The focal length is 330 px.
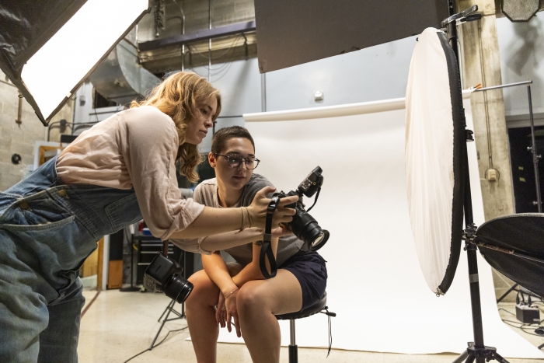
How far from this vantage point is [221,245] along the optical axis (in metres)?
1.09

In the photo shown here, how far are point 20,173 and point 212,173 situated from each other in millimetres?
2295

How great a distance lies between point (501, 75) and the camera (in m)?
3.14

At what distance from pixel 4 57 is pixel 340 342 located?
198 cm

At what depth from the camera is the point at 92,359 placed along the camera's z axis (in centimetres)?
177

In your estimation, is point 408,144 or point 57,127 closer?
point 408,144

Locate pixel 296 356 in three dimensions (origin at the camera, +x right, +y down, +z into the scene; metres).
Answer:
(0.10, 0.69, 1.29)

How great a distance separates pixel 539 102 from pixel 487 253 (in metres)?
3.06

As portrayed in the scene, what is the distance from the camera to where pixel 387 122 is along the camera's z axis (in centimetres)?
247

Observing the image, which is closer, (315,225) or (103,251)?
(315,225)

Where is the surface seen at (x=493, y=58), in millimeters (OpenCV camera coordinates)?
(2121, -1178, 3119)

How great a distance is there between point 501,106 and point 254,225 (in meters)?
3.22

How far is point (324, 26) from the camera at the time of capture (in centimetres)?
205

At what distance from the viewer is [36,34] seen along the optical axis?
26.7 inches

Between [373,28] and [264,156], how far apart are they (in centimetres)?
119

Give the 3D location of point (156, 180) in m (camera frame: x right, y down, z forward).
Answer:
(-0.24, 0.00, 0.67)

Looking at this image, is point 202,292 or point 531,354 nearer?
point 202,292

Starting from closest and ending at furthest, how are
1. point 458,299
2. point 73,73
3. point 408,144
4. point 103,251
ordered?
point 73,73 < point 408,144 < point 458,299 < point 103,251

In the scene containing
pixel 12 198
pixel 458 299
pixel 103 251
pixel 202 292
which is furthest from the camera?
pixel 103 251

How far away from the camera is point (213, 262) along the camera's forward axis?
4.18 ft

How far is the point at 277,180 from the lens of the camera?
2594mm

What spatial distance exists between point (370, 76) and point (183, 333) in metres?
2.94

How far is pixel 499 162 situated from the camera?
3012 mm
